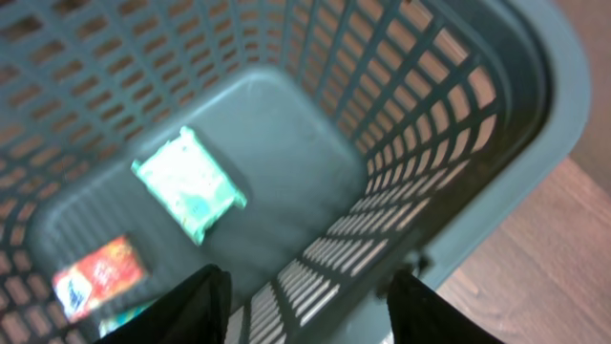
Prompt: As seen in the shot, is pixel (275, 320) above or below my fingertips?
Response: Pixel (275, 320) appears below the fingertips in the shot.

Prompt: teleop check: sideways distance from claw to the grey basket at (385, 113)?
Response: Roughly 78 millimetres to the right.

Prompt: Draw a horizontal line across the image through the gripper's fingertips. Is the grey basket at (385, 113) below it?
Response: No.

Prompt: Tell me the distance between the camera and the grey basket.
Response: Roughly 309 millimetres from the viewpoint.

